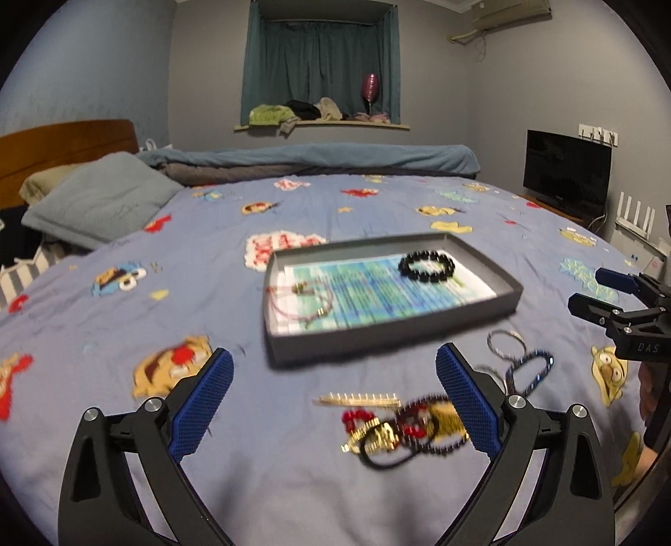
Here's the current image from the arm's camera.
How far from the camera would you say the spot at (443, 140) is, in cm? 217.3 cm
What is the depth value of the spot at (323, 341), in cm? 21.7 cm
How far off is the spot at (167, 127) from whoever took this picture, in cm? 164.4 cm
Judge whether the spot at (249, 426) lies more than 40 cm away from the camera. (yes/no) no
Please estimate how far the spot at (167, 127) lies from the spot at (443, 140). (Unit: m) 2.629 m
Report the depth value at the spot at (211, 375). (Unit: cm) 8.3 cm
